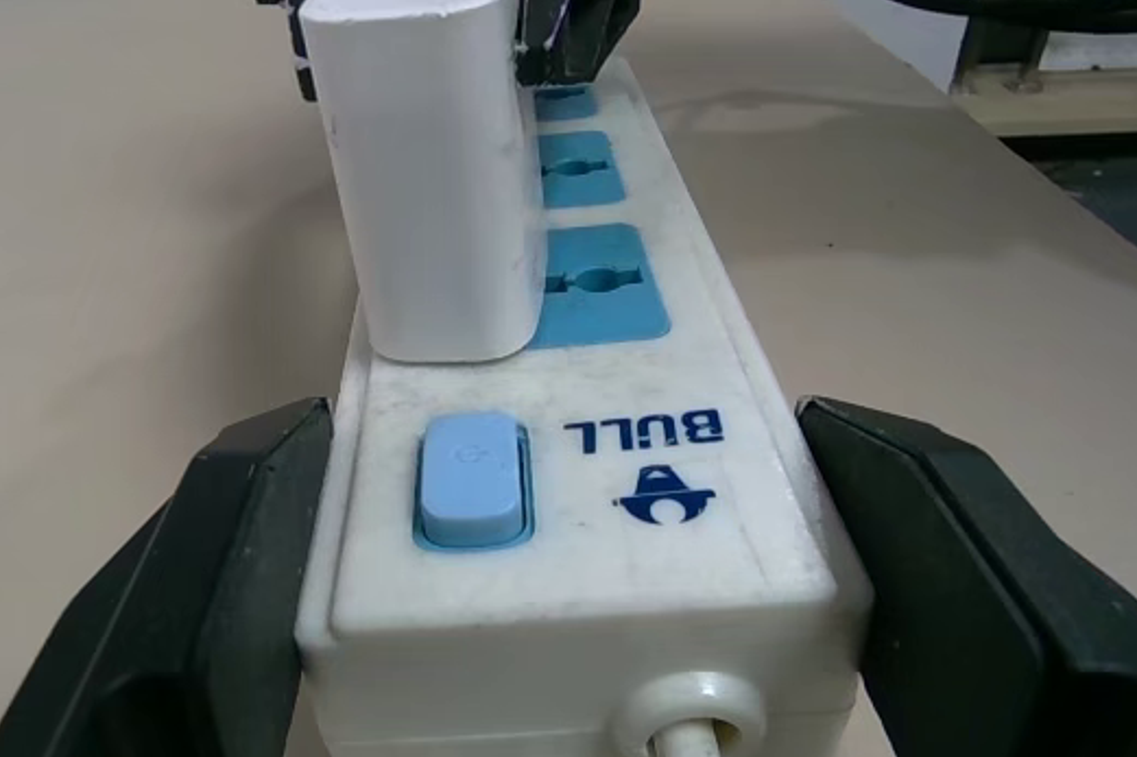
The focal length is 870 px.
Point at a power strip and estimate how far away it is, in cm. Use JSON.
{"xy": [686, 581], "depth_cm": 8.2}
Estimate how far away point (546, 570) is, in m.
0.085
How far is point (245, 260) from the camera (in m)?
0.202
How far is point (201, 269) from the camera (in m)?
0.200
